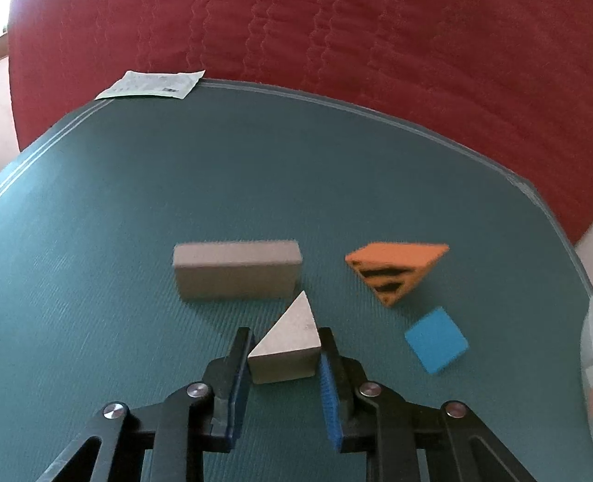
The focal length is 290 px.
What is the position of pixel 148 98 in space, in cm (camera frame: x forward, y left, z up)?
(30.7, 19.3, 19.3)

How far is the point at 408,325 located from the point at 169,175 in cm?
19.9

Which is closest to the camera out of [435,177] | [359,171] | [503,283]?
[503,283]

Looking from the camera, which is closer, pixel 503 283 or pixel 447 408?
pixel 447 408

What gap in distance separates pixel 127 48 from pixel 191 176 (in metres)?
0.400

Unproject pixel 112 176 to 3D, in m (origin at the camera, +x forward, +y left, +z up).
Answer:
(0.192, 0.148, 0.055)

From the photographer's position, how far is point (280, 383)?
11.6 cm

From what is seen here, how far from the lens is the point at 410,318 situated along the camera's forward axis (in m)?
0.156

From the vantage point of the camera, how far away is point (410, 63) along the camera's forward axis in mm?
386

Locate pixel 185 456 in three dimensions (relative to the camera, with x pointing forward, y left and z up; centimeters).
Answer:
(4.8, 2.5, -4.9)

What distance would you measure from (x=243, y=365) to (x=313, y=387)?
44mm

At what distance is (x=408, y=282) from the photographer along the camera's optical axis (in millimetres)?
139

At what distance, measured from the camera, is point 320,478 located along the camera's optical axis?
0.088 m

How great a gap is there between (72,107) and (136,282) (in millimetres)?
565

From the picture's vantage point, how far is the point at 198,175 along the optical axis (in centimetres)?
20.9

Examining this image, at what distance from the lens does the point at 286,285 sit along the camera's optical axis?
0.470 ft

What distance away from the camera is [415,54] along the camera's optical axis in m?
0.375

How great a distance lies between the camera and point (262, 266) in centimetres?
13.0

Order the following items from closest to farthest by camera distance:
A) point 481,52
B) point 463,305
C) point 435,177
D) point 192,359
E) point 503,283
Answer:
point 192,359 < point 463,305 < point 503,283 < point 435,177 < point 481,52

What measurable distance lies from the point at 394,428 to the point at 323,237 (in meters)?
0.138

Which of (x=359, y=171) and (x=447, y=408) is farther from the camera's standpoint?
(x=359, y=171)

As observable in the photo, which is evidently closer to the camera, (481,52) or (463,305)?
(463,305)

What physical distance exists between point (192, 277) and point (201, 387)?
0.197ft
